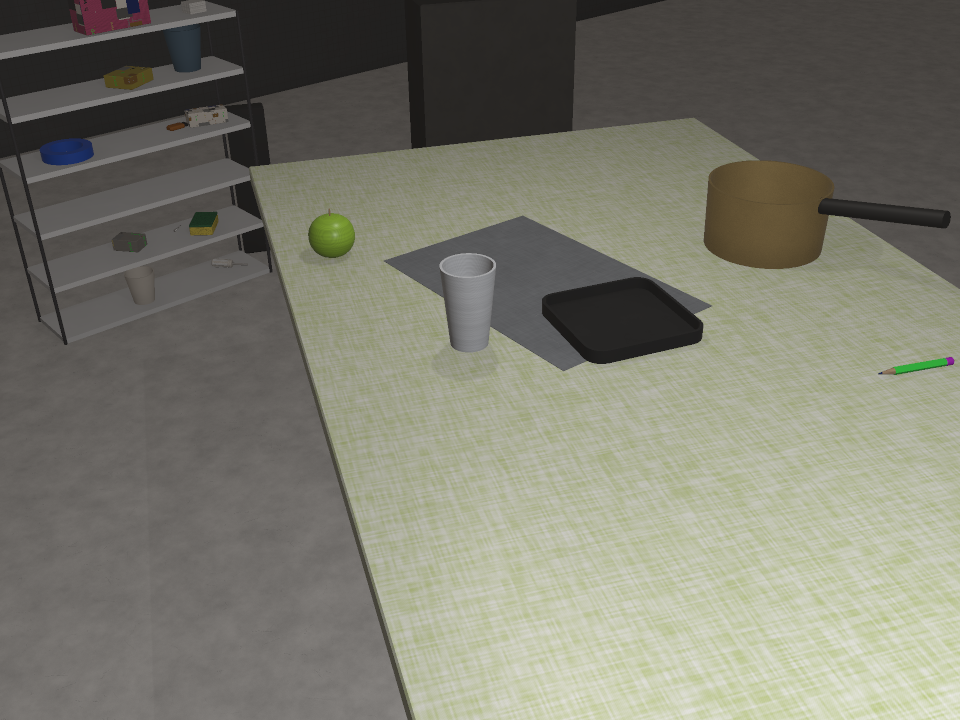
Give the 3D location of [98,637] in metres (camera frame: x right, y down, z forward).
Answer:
(-0.614, 0.447, 1.652)

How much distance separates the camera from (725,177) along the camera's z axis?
1.493 metres

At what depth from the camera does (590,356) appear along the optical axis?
47.02 inches

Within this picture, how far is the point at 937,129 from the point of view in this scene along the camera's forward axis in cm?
374.7

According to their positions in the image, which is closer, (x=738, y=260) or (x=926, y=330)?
(x=926, y=330)

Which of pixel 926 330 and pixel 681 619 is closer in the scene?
pixel 681 619

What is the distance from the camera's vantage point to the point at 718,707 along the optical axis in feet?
2.521

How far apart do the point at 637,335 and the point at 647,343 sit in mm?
44

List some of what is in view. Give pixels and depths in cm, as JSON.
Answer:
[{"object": "pencil", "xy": [919, 366], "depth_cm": 116.8}, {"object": "cup", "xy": [468, 299], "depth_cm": 117.8}]

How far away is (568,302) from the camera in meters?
1.321

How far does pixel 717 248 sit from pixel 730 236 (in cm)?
3.4

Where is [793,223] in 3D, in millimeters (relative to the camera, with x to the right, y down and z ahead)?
(418, -182, 1370)

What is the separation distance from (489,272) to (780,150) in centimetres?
269.3

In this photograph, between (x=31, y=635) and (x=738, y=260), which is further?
(x=31, y=635)

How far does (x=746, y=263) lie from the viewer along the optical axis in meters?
1.411

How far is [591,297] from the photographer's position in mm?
1332

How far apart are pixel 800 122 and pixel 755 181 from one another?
2.533 metres

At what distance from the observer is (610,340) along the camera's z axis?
4.053ft
